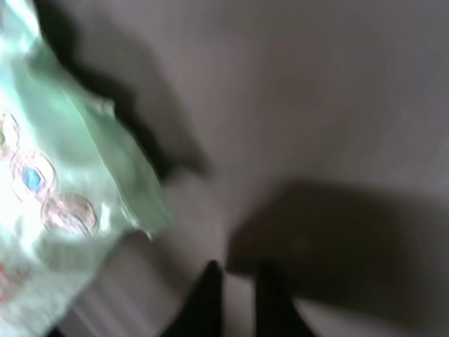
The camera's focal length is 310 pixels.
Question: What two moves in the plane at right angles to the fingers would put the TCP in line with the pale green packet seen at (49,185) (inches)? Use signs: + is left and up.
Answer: 2.0, 1.3

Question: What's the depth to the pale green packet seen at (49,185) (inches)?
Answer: 3.3

